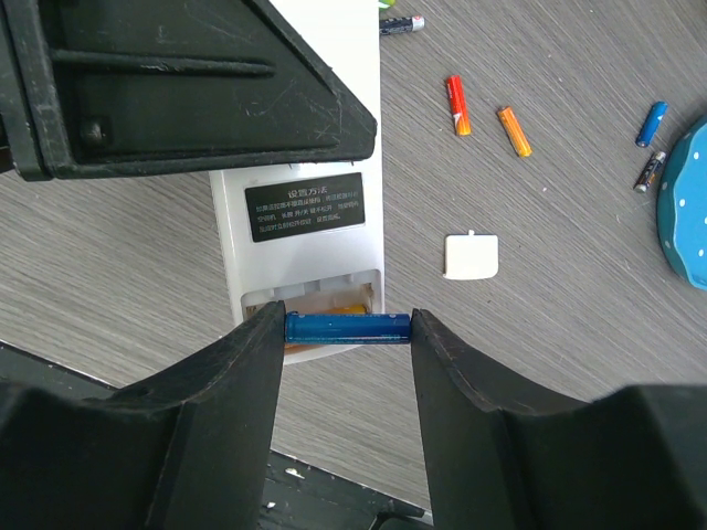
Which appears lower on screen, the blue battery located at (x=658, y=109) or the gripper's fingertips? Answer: the gripper's fingertips
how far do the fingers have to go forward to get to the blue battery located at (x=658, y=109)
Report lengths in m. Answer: 0.277 meters
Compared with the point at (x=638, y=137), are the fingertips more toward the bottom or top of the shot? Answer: bottom
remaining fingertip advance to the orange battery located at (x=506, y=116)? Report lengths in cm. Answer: 22.0 centimeters
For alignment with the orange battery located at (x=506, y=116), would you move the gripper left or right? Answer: right
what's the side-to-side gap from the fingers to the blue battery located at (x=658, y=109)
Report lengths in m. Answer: right by 0.278 meters
